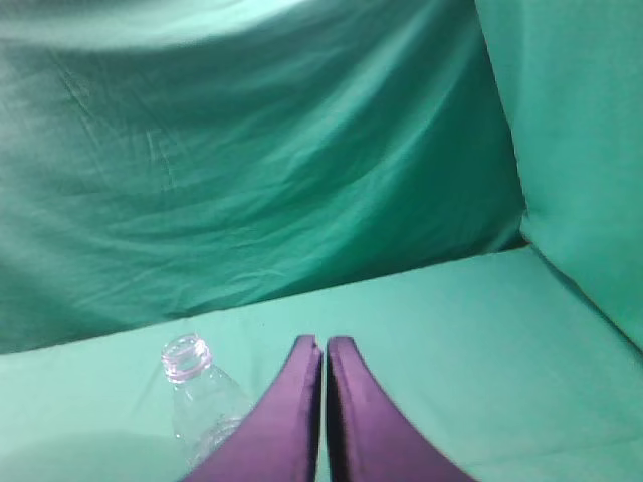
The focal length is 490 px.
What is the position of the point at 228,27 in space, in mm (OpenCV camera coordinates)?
(-115, -236, 597)

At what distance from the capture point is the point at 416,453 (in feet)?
0.229

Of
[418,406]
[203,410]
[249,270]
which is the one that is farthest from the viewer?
[249,270]

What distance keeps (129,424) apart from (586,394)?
0.473m

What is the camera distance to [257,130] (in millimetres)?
668

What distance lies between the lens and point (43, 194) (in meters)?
0.736

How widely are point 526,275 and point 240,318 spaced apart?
1.307ft

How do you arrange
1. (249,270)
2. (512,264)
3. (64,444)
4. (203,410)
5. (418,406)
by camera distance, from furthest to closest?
(249,270) → (512,264) → (64,444) → (418,406) → (203,410)

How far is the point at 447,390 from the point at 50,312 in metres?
0.649

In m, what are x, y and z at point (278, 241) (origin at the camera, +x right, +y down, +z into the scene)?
(-0.067, 0.028, 0.738)

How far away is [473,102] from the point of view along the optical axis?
0.637 metres

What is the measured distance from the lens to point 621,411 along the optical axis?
0.396 metres

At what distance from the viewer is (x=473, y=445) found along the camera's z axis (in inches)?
16.09

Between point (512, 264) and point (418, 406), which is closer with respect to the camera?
point (418, 406)

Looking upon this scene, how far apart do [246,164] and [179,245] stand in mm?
175

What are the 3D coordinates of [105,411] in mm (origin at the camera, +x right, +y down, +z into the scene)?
(-261, 226, 596)

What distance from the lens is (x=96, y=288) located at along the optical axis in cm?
78.8

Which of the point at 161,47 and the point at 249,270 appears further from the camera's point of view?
the point at 249,270

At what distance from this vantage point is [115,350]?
72.9 cm

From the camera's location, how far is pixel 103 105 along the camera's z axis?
26.19 inches

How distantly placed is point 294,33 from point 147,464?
0.504 metres

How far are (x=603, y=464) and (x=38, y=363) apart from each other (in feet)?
2.431

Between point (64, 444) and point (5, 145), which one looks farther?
point (5, 145)
